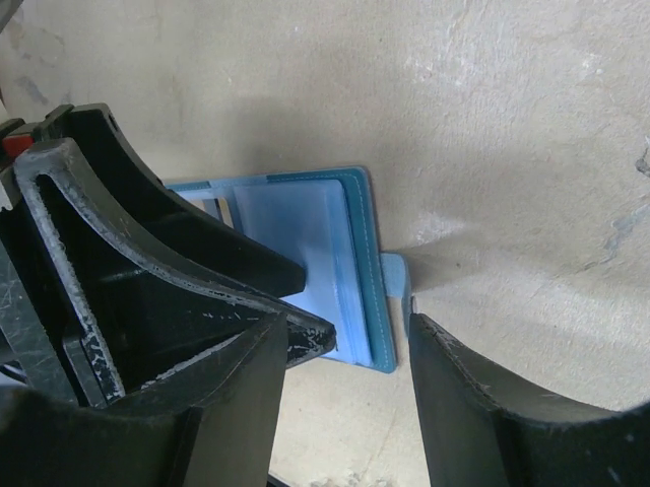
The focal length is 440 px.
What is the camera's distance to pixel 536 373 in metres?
0.18

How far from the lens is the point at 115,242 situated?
0.13 metres

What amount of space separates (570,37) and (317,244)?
0.428ft

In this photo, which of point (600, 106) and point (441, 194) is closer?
point (600, 106)

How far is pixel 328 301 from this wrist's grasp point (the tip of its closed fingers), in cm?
7.3

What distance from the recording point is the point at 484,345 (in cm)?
18.9

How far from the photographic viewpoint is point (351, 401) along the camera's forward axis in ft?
0.82

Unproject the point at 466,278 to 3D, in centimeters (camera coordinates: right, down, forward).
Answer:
(6.0, 1.5, 18.4)

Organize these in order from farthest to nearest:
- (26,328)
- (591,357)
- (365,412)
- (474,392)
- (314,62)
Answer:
(365,412)
(314,62)
(591,357)
(26,328)
(474,392)

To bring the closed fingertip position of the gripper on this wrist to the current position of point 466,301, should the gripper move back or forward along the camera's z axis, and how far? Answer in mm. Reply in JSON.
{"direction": "forward", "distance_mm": 39}

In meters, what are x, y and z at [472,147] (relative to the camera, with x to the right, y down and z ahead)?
(0.056, -0.036, 0.165)

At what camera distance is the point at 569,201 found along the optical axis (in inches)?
5.94

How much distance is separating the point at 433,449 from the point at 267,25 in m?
0.18

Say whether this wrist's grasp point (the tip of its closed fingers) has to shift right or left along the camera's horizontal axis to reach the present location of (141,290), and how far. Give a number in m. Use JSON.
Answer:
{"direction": "left", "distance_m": 0.066}

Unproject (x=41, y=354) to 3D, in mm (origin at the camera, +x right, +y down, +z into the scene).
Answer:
(-85, 33, 136)

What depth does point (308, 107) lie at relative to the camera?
20.1 cm

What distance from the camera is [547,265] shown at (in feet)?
0.53

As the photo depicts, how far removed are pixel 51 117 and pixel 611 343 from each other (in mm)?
216

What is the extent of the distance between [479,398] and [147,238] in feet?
0.35

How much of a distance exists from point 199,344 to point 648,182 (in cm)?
16.1

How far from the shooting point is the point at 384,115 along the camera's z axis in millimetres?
181

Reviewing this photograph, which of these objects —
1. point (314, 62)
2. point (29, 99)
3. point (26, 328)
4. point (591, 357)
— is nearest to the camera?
point (26, 328)

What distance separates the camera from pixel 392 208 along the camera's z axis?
0.19 metres

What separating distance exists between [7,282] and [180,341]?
0.05 meters

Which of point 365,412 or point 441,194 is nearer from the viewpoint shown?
point 441,194

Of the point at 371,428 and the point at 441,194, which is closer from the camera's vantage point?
the point at 441,194

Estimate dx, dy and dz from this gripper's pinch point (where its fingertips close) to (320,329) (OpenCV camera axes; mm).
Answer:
(-9, 6, 28)
